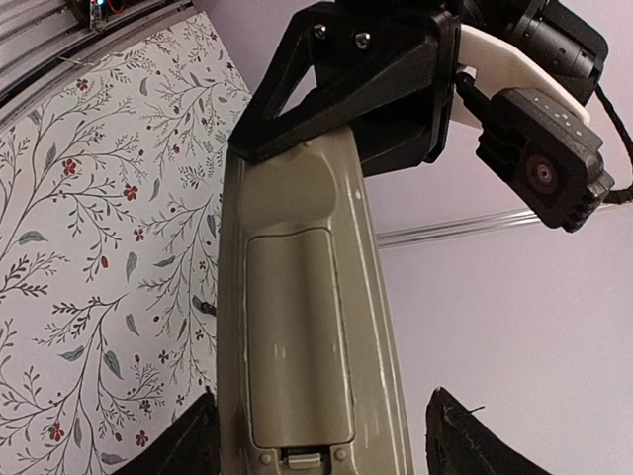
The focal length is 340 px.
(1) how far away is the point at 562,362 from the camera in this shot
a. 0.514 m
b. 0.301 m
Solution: a
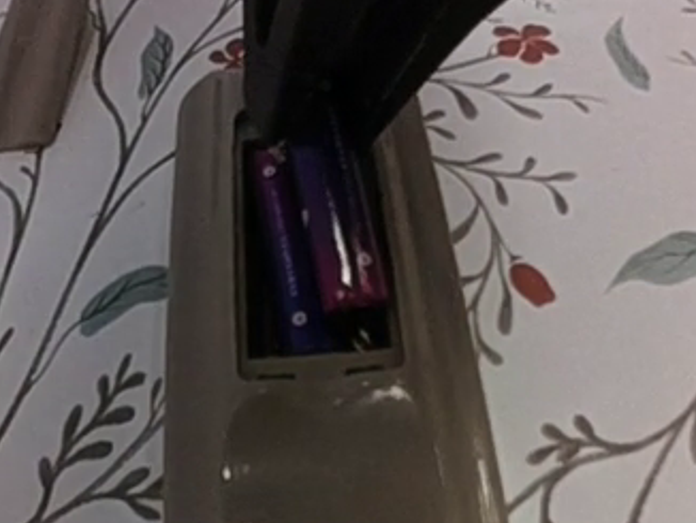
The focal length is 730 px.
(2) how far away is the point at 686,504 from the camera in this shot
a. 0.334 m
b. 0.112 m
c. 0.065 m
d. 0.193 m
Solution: b
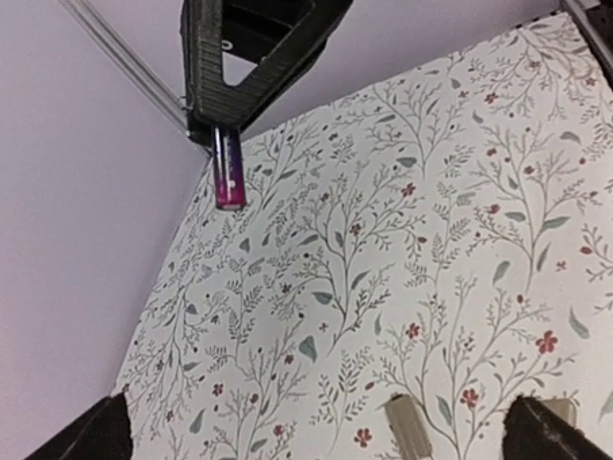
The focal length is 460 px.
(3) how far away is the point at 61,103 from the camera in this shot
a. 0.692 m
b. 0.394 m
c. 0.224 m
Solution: a
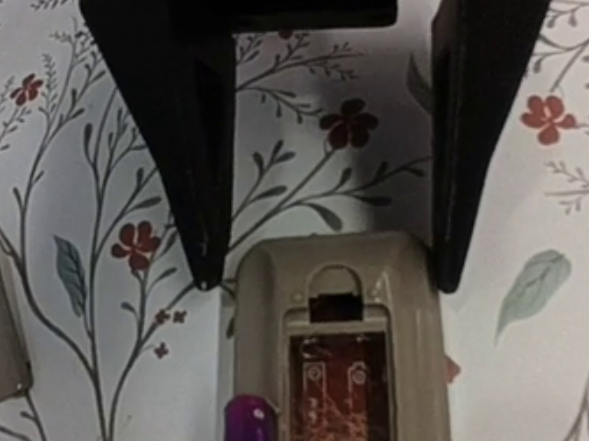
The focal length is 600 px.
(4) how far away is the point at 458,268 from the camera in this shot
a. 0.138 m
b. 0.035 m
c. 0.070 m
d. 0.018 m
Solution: a
